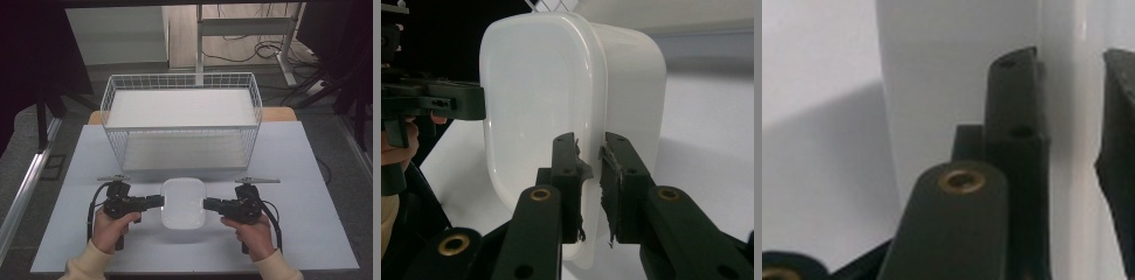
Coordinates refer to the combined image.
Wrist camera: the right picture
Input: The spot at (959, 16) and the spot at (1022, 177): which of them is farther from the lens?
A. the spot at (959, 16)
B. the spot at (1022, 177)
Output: A
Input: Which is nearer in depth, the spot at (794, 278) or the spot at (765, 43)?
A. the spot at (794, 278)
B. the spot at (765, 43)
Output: A
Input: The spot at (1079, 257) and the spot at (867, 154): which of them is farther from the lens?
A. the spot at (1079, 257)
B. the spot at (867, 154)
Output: B
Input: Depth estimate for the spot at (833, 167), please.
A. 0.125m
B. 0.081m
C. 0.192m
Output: C
